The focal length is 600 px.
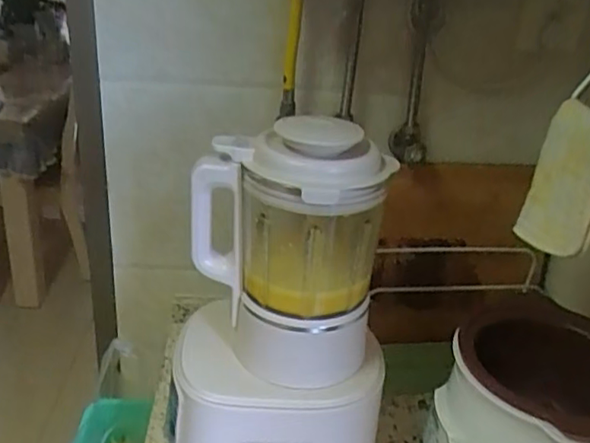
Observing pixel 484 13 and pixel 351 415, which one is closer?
pixel 351 415

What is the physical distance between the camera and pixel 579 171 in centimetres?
57.8

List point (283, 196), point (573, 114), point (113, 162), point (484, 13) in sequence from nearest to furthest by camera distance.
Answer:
1. point (283, 196)
2. point (573, 114)
3. point (484, 13)
4. point (113, 162)

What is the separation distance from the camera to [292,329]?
23.44 inches

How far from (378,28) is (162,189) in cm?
42.3

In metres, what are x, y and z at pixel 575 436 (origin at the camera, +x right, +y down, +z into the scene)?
(0.258, 0.197, 0.557)

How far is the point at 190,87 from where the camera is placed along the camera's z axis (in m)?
0.844

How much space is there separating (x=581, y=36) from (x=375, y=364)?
50.7 cm

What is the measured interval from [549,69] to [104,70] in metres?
0.606

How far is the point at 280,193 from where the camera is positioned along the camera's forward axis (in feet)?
1.755

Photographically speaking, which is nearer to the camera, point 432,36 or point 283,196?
point 283,196

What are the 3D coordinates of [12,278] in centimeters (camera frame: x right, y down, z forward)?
(-109.1, 22.2, 228.0)

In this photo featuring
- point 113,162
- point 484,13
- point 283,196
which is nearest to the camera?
point 283,196

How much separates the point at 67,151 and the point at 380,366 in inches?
69.34

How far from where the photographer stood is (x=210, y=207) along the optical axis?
0.603m

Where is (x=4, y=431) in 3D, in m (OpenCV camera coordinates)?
(-1.051, 0.759, 2.139)

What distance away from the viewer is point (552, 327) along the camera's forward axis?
69.0 centimetres

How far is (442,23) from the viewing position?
817mm

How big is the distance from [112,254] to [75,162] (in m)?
1.329

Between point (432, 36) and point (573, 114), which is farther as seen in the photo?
point (432, 36)

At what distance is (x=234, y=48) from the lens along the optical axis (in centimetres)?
85.0

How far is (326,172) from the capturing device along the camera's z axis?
0.523 m

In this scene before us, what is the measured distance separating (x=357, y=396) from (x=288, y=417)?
0.243 feet
